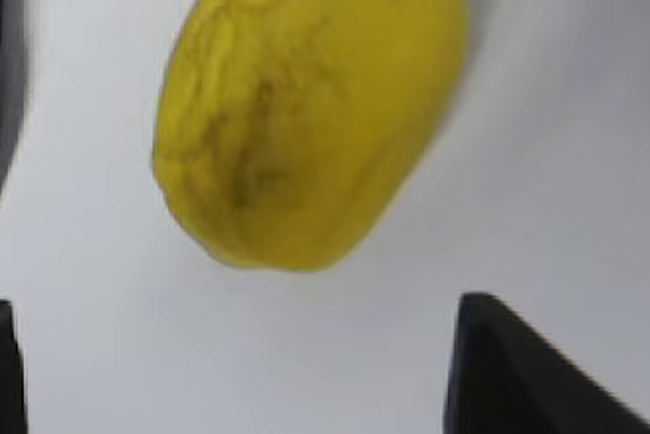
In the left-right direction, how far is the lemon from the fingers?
right: 15 mm
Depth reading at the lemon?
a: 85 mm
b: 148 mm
b
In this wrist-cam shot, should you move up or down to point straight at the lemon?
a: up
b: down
a
